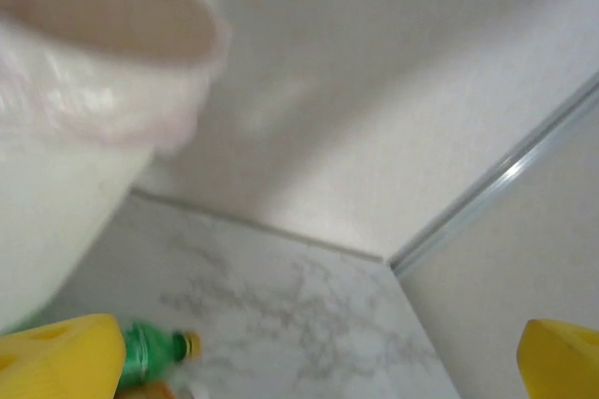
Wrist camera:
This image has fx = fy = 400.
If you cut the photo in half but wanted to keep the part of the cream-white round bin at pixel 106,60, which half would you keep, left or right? left
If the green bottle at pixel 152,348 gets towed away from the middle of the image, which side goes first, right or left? left
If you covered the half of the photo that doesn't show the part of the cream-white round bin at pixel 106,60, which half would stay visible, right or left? left
